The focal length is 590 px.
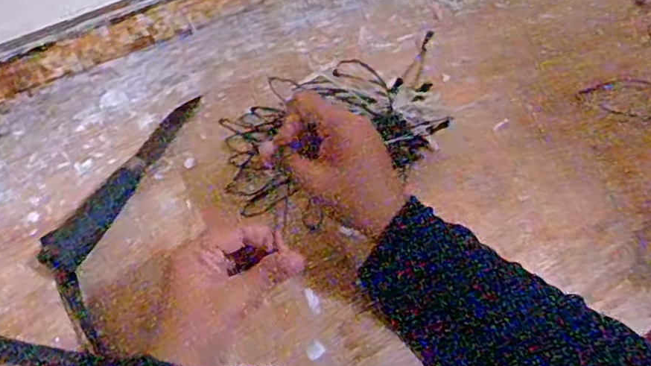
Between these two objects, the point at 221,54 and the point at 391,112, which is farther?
the point at 221,54

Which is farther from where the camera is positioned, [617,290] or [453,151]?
[453,151]

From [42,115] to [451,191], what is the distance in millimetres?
385

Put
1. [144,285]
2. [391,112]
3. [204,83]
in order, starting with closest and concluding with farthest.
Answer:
1. [144,285]
2. [391,112]
3. [204,83]

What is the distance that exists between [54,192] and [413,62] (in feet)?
1.172

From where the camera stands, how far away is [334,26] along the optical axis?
0.616 meters

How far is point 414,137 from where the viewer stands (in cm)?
51.5

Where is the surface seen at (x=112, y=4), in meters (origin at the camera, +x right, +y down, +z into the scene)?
(-0.199, -0.167, 0.542)

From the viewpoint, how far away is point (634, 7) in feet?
2.031

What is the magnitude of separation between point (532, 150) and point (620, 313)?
0.516 feet

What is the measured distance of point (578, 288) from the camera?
0.472 meters

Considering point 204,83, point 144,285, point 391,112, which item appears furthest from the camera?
point 204,83

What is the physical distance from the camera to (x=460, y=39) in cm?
61.1

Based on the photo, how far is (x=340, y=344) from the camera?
0.431 meters

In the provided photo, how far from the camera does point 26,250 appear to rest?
0.473m

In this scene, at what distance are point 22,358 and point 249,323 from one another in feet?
0.549

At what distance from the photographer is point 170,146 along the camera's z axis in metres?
0.520

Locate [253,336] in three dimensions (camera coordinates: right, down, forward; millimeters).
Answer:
(-53, 112, 429)

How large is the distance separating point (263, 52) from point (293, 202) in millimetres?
182

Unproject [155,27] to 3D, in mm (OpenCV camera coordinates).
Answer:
(-169, -154, 574)

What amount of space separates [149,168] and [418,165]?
234mm

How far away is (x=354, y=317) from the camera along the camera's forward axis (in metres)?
0.437

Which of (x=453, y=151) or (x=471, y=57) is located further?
(x=471, y=57)
